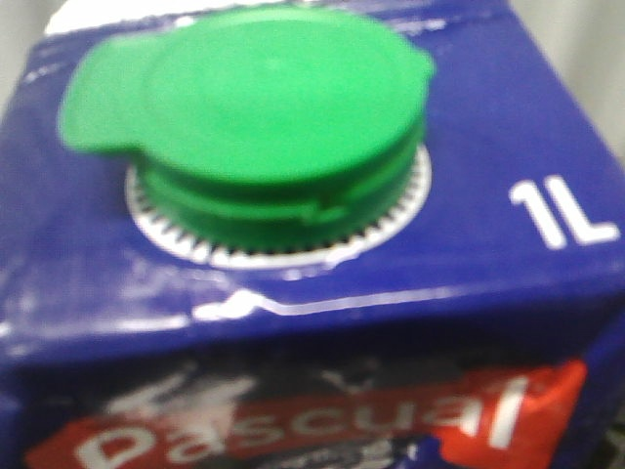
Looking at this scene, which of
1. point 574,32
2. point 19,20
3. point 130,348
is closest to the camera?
point 130,348

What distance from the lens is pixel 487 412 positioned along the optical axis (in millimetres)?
89

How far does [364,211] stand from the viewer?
77 millimetres

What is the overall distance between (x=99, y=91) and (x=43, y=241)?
2.8cm

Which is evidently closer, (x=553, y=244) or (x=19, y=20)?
(x=553, y=244)

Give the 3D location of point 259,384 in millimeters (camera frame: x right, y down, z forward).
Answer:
(-9, 28, 78)

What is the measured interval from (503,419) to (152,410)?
0.208 feet

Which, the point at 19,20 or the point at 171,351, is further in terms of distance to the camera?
the point at 19,20

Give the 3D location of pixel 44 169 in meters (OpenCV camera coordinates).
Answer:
(-0.051, -0.008, 0.091)

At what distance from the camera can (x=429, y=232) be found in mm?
78

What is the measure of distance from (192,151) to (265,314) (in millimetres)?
27

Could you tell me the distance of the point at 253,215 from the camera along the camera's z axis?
0.073 metres

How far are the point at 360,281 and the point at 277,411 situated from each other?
0.095 feet

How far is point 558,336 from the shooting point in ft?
0.257

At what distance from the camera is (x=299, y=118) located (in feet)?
0.248

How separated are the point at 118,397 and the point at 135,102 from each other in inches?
1.89

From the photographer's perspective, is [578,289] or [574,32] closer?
[578,289]

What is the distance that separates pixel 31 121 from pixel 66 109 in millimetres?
20

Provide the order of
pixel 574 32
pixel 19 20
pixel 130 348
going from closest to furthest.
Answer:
pixel 130 348 → pixel 19 20 → pixel 574 32

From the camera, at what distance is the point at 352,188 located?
0.240 feet

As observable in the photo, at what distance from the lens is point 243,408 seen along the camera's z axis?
0.268 feet

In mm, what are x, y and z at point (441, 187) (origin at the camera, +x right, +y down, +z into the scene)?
(22, -4, 82)

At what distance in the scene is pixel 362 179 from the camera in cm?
7.3
